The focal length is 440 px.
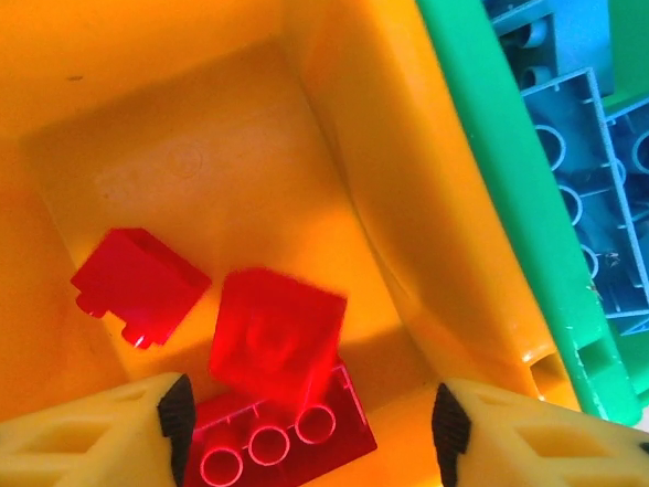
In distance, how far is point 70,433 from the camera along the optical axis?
70mm

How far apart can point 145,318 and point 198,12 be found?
0.288ft

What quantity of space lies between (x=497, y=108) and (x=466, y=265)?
0.105 feet

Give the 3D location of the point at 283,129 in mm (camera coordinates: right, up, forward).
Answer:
(-15, 41, 155)

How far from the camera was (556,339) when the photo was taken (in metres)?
0.09

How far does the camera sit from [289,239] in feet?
0.52

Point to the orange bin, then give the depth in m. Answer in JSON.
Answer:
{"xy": [184, 136], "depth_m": 0.149}

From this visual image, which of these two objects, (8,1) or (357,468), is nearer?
(8,1)

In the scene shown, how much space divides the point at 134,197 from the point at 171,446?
9.3 cm

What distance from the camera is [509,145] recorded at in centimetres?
8.6

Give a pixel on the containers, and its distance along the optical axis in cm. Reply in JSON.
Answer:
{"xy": [352, 136], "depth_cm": 12.7}

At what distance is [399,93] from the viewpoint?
87mm

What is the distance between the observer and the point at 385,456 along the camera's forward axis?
14.0 cm

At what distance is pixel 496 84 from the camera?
85 millimetres

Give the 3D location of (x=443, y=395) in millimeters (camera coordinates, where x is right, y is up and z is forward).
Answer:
(24, -31, 90)

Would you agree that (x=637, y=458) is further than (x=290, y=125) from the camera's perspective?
No

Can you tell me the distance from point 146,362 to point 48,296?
40mm

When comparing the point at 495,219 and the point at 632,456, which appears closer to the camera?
the point at 632,456

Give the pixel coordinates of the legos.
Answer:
[278, 335]

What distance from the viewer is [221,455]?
0.445 ft
